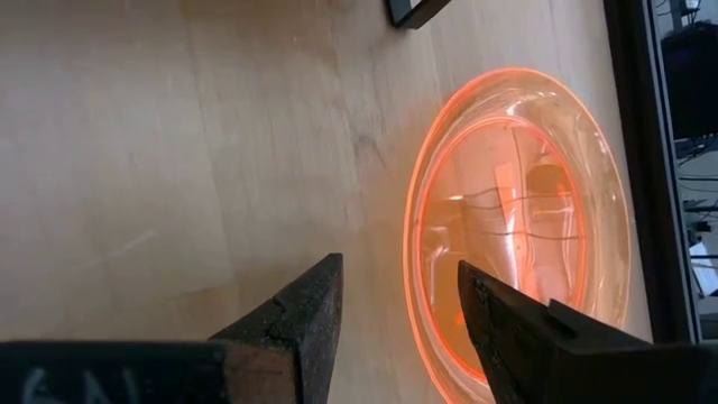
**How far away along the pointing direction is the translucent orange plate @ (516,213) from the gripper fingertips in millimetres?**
About 59 millimeters.

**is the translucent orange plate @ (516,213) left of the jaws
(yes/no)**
No.

